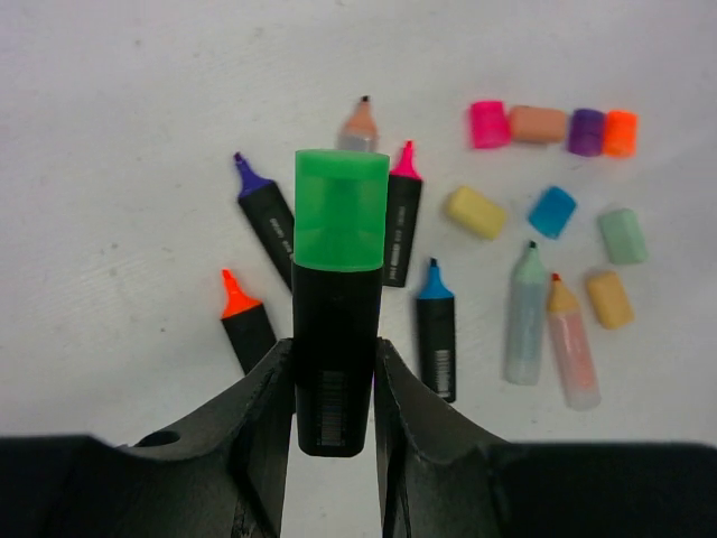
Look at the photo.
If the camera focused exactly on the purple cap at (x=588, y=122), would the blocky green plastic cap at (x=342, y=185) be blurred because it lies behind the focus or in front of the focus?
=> in front of the focus
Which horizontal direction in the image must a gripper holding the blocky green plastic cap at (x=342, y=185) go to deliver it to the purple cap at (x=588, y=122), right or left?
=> right
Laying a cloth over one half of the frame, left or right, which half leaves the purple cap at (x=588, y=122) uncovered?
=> left
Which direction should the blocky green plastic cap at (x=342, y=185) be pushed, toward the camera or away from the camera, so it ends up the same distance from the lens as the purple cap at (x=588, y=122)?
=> away from the camera
